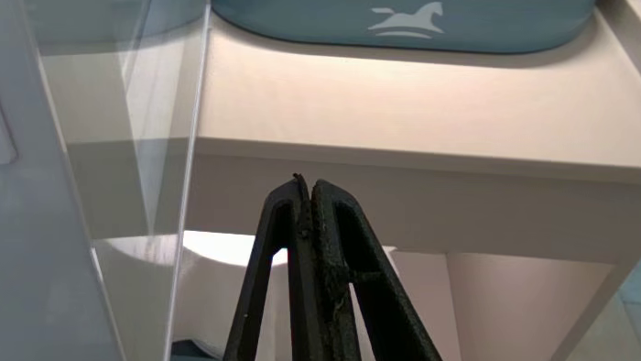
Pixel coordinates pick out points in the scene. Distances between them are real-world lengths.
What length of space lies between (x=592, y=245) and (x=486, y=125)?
13.6 cm

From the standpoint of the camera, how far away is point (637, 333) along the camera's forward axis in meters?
1.404

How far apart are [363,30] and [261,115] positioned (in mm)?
122

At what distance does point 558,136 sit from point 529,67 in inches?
3.39

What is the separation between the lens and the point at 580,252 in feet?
1.570

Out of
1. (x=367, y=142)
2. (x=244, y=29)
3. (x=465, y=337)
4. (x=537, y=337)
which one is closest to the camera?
(x=367, y=142)

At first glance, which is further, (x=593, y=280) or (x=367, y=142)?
(x=593, y=280)

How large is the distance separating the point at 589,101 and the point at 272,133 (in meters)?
0.233

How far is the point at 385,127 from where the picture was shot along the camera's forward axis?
16.27 inches

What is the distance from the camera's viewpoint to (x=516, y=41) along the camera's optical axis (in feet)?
1.604

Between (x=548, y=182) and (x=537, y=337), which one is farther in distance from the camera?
(x=537, y=337)

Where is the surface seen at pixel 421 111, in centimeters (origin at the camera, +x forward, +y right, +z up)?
(43.1, 6.9, 4.7)

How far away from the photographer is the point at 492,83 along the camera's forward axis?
464 mm

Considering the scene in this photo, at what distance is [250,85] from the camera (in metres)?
0.439

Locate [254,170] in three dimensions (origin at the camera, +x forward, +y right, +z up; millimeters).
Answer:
(409, -46, 6)

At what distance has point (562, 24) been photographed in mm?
494

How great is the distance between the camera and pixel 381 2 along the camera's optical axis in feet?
1.525

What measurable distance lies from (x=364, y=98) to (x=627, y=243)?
229 mm

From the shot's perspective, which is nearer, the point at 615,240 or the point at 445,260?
the point at 615,240

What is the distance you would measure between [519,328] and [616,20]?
1.051 ft

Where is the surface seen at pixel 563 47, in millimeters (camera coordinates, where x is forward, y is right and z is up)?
(511, 193, 106)

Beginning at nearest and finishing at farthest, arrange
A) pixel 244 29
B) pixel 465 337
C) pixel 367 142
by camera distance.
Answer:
pixel 367 142
pixel 244 29
pixel 465 337

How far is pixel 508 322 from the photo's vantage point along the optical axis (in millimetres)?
689
